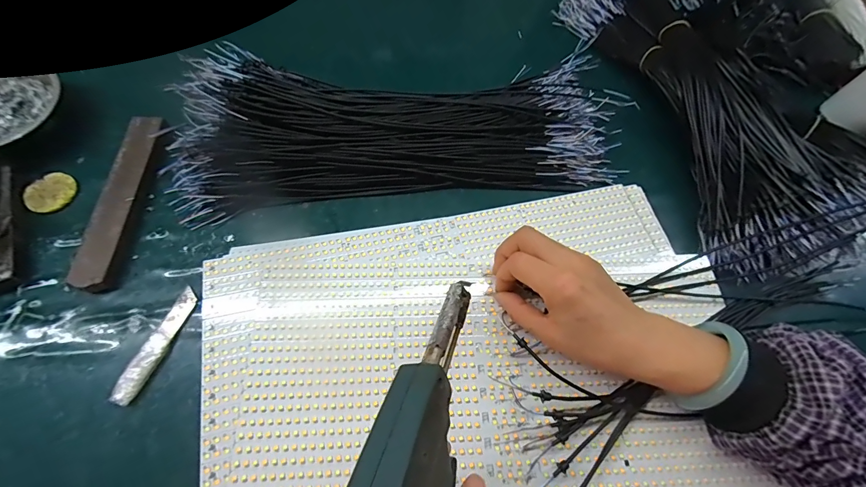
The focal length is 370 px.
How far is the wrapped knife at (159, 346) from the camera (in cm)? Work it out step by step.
Opposite edges: (194, 291), (115, 404)
Real size across the line of sight ≈ 12.3 cm
Size in the image = √((194 − 115)² + (404 − 291)²) = 138 px
Depth = focal length × real size / size in the image = 370 × 12.3 / 138 = 33.0 cm
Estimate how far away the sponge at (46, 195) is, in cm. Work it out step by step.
Opposite edges: (26, 207), (75, 179)
Real size across the line of sight ≈ 6.0 cm
Size in the image = √((75 − 26)² + (207 − 179)²) = 56 px
Depth = focal length × real size / size in the image = 370 × 6.0 / 56 = 39.6 cm
